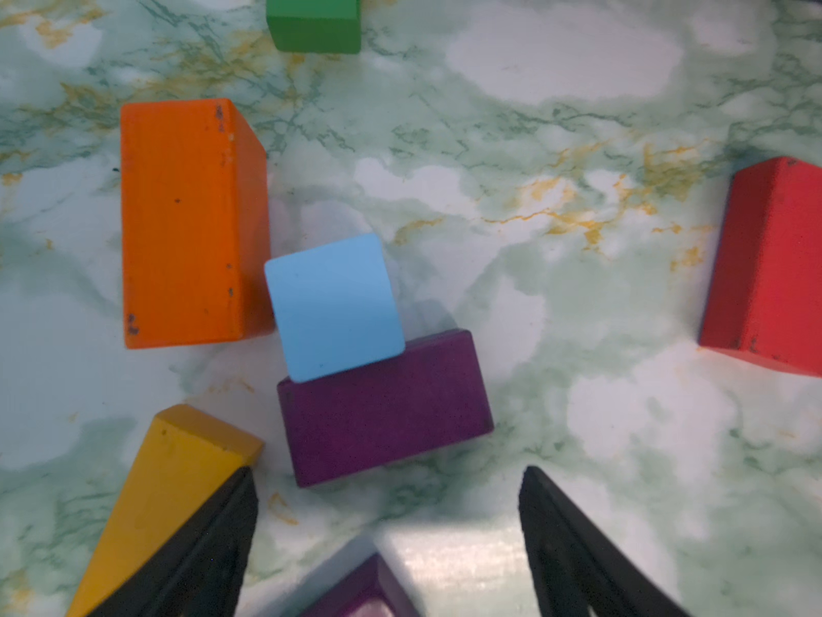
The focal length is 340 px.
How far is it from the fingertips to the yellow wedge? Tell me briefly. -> approx 6.0 cm
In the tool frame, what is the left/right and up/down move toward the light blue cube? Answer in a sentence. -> I'd say 1.2 cm to the left and 4.4 cm up.
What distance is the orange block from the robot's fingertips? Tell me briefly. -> Estimated at 8.2 cm.
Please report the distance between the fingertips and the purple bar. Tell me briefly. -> About 1.9 cm straight-line.
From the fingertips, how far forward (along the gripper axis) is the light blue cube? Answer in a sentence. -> That'd be 1.5 cm.
